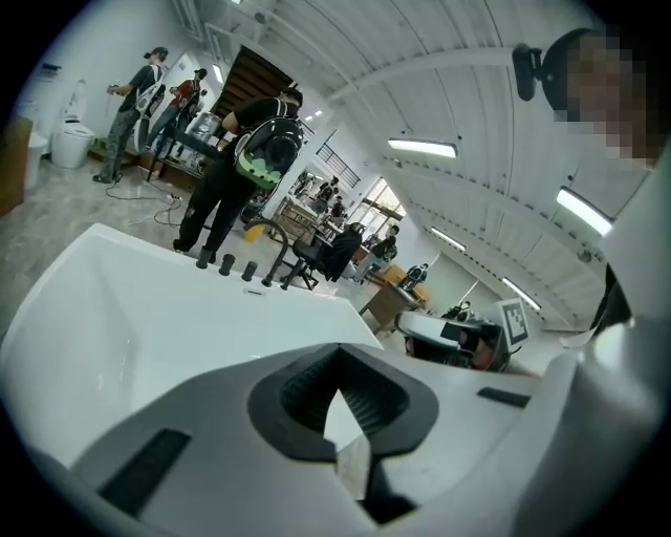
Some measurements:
**Calculate the distance from the surface at [433, 343] to the surface at [323, 286]. Measure in m.**
approx. 2.364 m

**Work out how far the surface at [346, 309] is from the camera's viewpoint. Measure in m.**
approx. 1.054 m

**i need the depth for the surface at [323, 286]
Measure in m.**
approx. 2.481 m

**What's the distance between the surface at [397, 127] and the surface at [229, 283]? Measure in m.**
approx. 3.044 m

**For the surface at [384, 325] and the surface at [229, 283], how much farther from the camera is the first? Measure in m.**
approx. 1.600 m

**Check which of the surface at [467, 333] and the surface at [397, 127] is farther from the camera.**
the surface at [397, 127]

